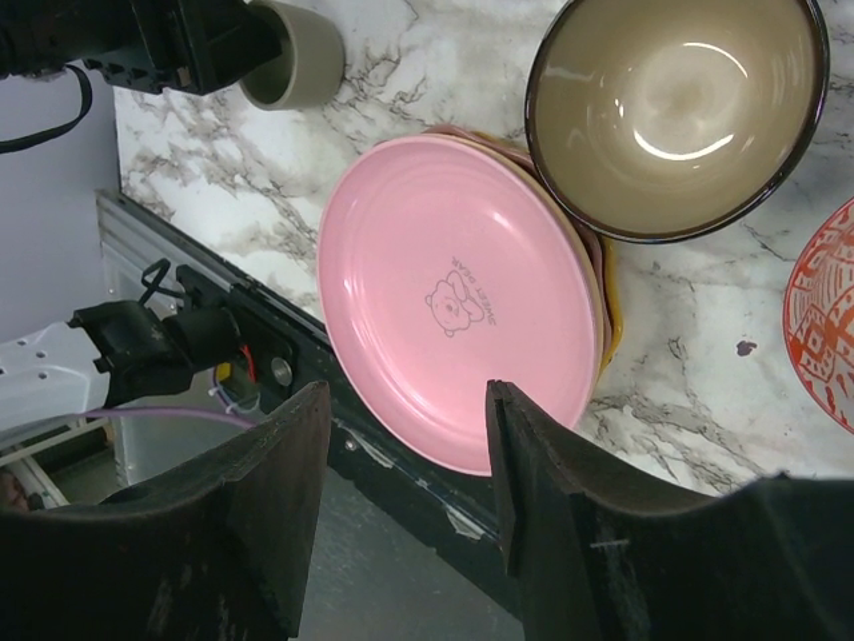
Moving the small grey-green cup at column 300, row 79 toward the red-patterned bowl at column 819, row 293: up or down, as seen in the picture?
down
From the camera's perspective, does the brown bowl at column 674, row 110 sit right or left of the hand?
right
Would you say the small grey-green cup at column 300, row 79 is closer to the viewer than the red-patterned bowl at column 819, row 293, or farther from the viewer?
farther
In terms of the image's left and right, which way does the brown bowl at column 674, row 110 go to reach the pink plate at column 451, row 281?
left
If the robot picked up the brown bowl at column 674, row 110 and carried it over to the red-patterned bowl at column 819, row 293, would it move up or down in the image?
down
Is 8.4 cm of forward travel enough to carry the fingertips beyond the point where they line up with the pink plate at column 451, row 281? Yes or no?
no
